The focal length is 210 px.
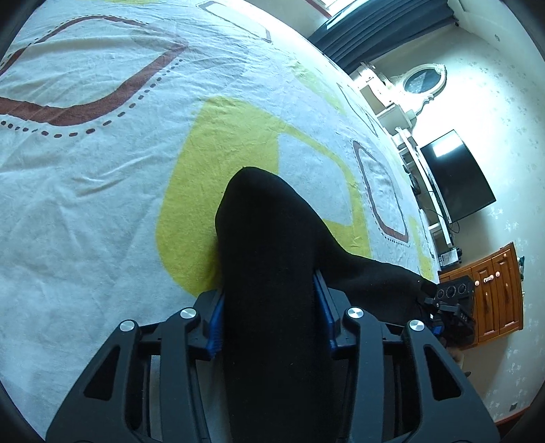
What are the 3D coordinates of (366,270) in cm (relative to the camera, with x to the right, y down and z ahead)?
(8.9, 4.6, 18.2)

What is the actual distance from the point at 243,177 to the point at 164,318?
0.283 feet

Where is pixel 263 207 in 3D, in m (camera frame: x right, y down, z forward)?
(-0.005, -0.008, 0.112)

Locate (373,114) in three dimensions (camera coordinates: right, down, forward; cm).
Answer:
(58.4, -61.1, 100.0)

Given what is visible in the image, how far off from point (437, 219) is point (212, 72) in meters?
1.823

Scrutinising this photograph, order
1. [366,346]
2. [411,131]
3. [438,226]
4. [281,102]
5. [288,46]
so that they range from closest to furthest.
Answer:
[366,346] → [281,102] → [288,46] → [438,226] → [411,131]

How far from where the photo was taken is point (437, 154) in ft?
4.920

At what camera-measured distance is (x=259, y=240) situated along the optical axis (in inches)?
4.22

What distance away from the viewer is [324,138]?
0.302m

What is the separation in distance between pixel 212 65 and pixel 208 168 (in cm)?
16.4

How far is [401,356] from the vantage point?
0.059 meters

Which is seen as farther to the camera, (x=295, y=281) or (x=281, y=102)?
(x=281, y=102)

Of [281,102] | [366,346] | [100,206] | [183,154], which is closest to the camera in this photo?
[366,346]

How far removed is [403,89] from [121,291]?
10.500 feet

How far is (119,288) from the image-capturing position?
7.7 cm

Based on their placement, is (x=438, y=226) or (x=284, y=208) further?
(x=438, y=226)

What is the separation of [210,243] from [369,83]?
9.373ft

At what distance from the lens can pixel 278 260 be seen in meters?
0.105

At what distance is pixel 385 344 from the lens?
2.47 inches

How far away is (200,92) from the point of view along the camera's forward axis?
16.4cm

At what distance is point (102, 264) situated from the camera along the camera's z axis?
7.5 cm

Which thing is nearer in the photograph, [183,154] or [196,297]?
[196,297]

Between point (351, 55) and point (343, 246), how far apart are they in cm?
316.2
